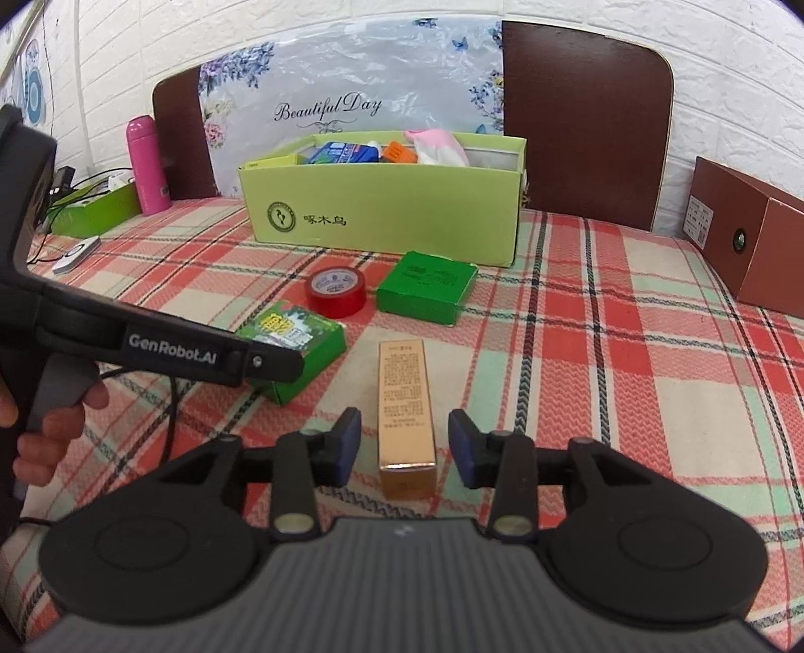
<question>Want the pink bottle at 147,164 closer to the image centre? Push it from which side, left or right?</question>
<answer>Left.</answer>
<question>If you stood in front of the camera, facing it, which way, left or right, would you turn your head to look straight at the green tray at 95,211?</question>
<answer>Right.</answer>
